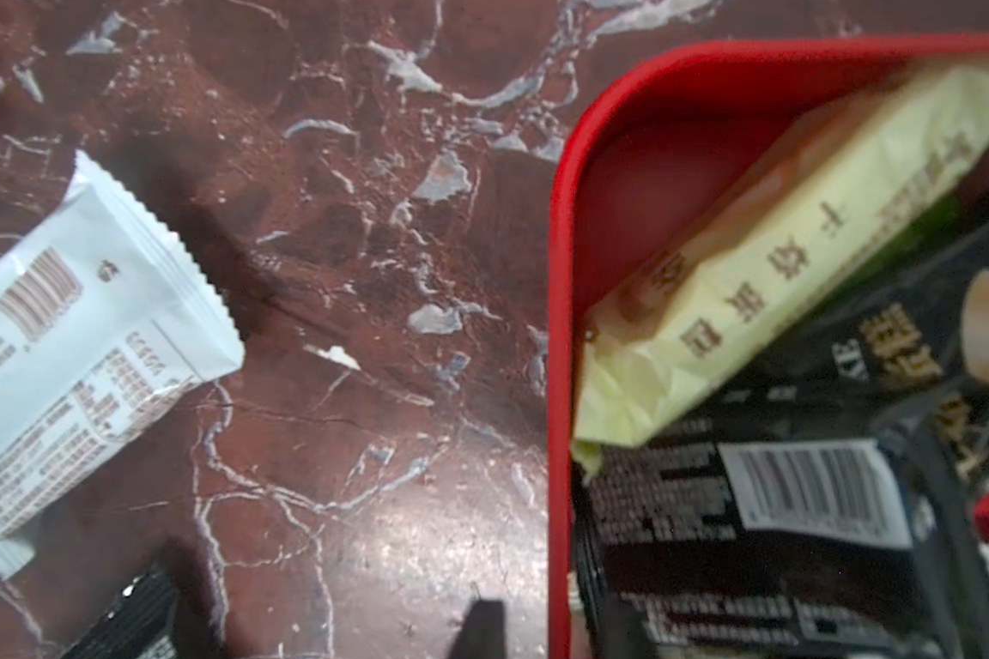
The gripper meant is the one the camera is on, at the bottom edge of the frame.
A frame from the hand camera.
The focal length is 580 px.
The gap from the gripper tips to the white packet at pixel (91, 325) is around 12.0 centimeters.
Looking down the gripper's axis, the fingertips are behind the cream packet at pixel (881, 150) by 1.7 centimeters.
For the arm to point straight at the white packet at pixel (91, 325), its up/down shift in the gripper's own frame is 2.3 centimeters up.
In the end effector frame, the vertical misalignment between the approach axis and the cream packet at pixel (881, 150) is 6.9 centimeters up.
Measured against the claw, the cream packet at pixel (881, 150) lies right.
